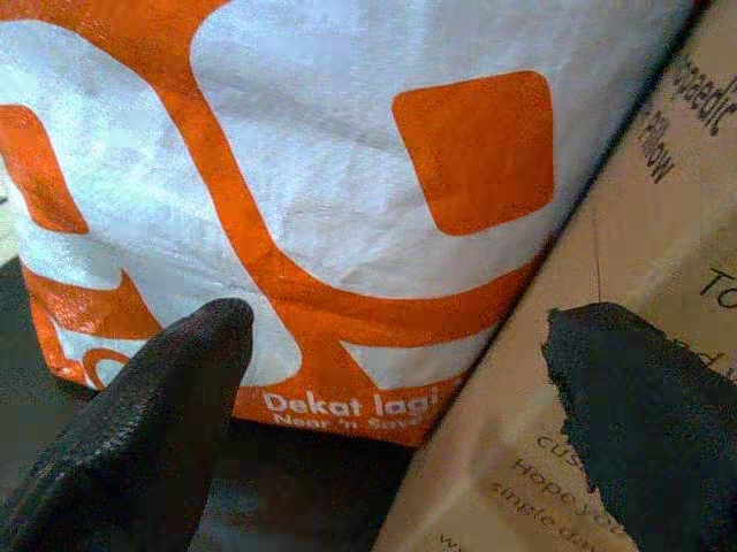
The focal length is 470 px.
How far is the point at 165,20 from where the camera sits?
161mm

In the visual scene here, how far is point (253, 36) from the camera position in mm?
155

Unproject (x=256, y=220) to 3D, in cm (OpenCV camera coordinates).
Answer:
(-4.7, -2.1, 19.5)

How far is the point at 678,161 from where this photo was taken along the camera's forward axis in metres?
0.118

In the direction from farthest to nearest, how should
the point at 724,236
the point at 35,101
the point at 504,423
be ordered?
the point at 35,101, the point at 504,423, the point at 724,236

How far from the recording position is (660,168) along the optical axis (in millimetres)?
128

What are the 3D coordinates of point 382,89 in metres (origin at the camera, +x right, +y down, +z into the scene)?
(0.005, -0.061, 0.155)

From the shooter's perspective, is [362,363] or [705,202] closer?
[705,202]

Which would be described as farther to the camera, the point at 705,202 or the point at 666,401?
the point at 705,202

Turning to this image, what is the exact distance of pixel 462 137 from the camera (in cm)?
16.3

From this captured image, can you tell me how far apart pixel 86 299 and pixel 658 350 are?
259 mm

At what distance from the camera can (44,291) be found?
251mm

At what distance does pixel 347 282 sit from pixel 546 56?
0.114m

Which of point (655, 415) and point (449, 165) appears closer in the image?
point (655, 415)

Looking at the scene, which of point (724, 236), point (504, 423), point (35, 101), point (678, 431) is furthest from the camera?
point (35, 101)

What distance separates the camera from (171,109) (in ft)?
0.585

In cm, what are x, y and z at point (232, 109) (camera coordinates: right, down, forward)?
(-5.0, -5.9, 17.1)

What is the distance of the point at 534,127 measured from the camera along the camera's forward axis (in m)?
0.164

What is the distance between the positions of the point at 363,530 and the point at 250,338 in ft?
0.744

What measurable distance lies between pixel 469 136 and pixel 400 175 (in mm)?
28

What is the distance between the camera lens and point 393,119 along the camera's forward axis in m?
0.161

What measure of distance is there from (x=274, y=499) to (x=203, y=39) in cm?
24.8

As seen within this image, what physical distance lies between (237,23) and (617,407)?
0.155 meters
